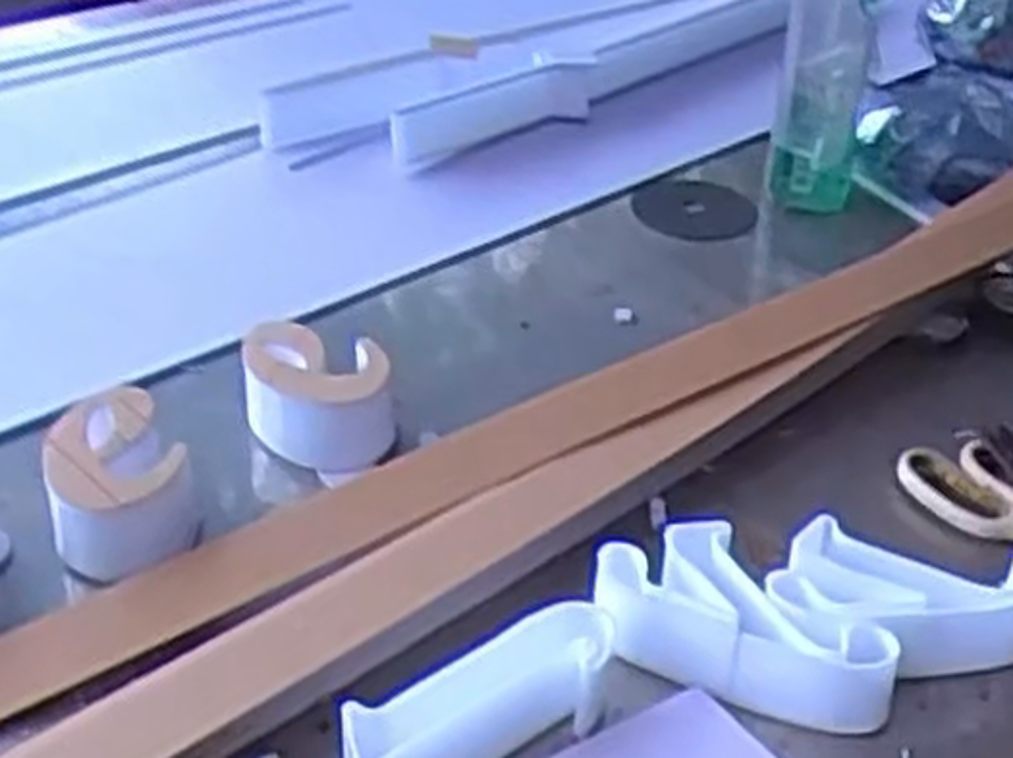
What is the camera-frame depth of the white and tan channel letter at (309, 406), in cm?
75.0
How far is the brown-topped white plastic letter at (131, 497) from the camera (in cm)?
67.3
